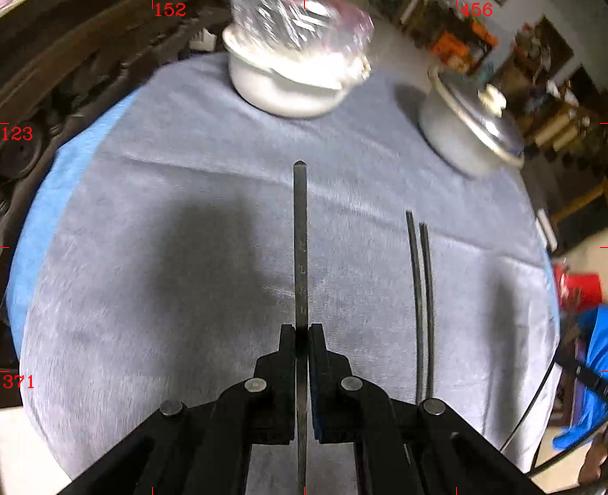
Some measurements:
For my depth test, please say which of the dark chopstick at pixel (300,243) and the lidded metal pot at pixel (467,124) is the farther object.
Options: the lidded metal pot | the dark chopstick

the lidded metal pot

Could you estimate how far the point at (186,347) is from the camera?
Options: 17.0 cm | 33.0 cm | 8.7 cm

17.0 cm

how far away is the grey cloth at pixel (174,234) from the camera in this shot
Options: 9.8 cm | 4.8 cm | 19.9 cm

19.9 cm

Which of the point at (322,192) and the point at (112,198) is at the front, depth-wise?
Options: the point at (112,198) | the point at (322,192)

the point at (112,198)

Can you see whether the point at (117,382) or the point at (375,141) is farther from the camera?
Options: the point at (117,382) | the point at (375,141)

the point at (375,141)

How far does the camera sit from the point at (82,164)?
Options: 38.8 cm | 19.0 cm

19.0 cm

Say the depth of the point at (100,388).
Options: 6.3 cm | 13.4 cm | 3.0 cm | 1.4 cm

13.4 cm

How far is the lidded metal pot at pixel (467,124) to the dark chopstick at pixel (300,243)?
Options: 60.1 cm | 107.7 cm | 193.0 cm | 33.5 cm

33.5 cm

